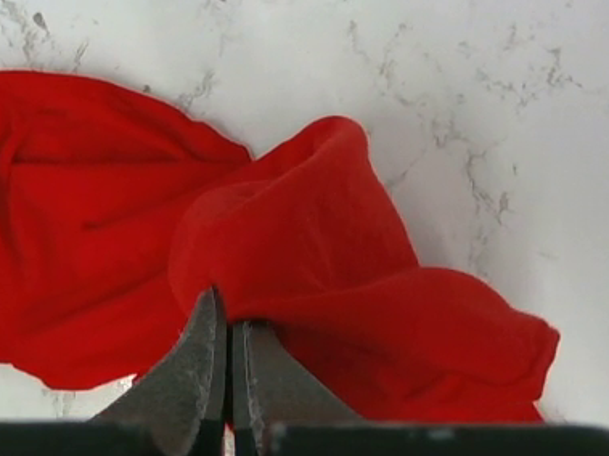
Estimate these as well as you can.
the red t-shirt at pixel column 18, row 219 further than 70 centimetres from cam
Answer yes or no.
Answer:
no
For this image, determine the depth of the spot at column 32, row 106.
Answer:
40.5 centimetres
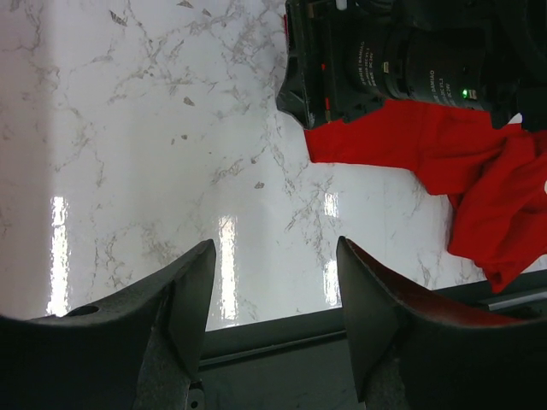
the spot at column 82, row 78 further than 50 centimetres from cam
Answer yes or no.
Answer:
no
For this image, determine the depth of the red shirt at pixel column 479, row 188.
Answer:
44.1 centimetres
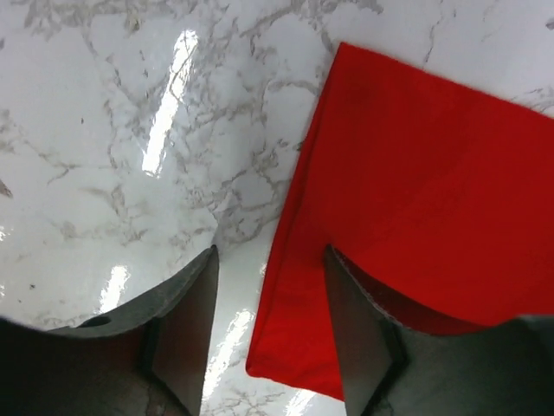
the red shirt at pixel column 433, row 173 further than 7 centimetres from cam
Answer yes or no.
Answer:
yes
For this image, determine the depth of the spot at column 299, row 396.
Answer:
19.3 centimetres
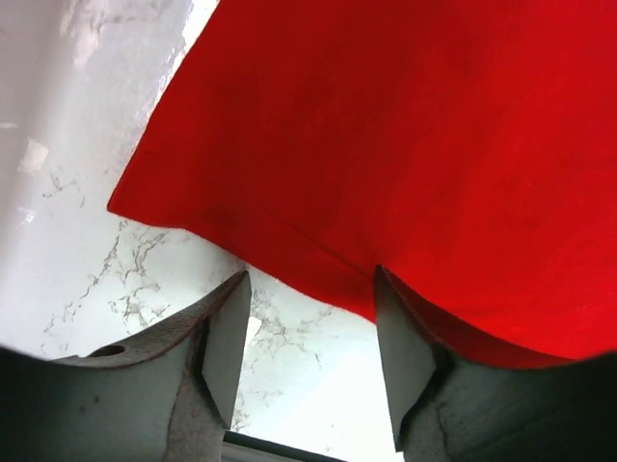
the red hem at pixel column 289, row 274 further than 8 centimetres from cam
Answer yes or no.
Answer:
yes
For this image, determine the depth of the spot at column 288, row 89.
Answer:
12.0 centimetres
